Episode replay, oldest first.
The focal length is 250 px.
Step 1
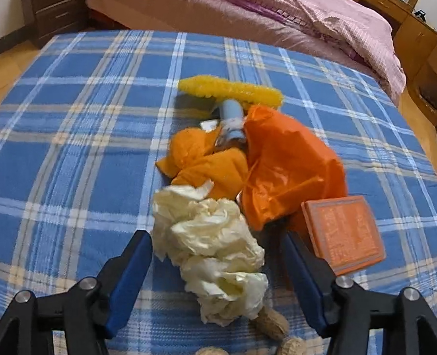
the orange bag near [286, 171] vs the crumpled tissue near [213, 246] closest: the crumpled tissue
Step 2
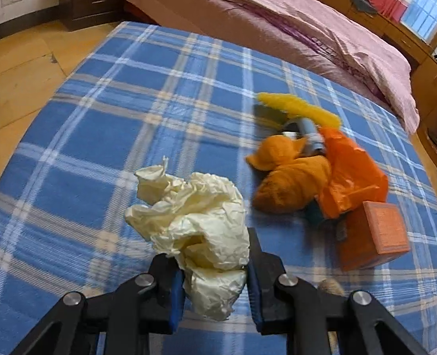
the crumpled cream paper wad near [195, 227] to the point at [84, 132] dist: 148mm
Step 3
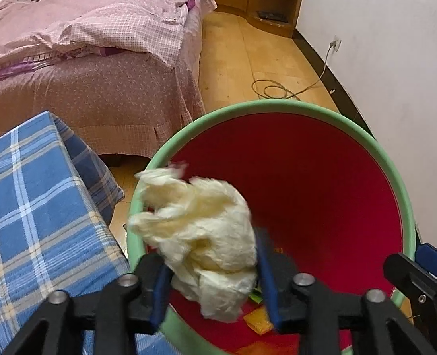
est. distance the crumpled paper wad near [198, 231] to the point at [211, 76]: 1422mm
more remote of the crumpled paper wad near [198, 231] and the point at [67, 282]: the point at [67, 282]
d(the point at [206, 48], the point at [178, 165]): 1713mm
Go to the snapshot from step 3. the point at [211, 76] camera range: 1374mm
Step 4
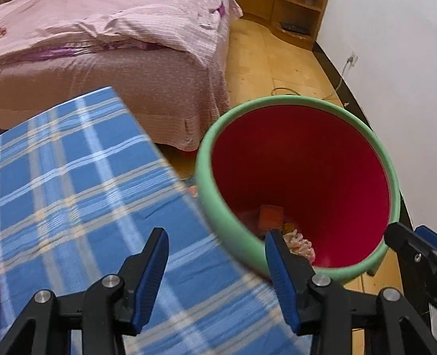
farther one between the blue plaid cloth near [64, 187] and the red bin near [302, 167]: the red bin
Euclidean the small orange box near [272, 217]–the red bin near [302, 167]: 110mm
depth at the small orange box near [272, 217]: 434mm
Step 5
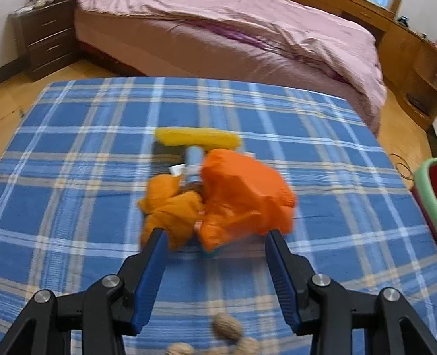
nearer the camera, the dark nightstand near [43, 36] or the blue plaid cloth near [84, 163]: the blue plaid cloth
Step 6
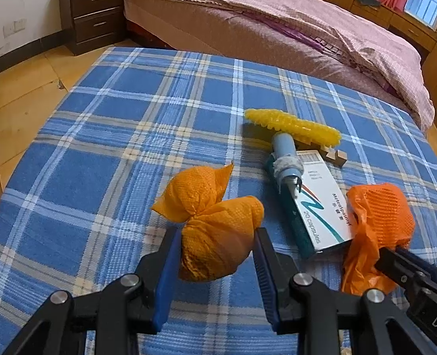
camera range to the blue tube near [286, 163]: 168mm
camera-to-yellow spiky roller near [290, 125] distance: 195mm
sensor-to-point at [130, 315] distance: 65mm
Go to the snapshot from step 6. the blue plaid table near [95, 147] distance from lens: 194mm
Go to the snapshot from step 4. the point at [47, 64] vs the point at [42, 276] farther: the point at [47, 64]
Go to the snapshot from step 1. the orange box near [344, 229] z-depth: 118mm
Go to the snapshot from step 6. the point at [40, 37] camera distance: 1233mm
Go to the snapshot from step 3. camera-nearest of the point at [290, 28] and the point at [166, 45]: the point at [166, 45]
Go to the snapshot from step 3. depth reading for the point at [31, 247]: 156mm
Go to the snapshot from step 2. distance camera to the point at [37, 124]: 164mm
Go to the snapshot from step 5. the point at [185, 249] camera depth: 194mm
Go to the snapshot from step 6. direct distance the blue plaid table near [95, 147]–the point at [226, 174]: 125mm
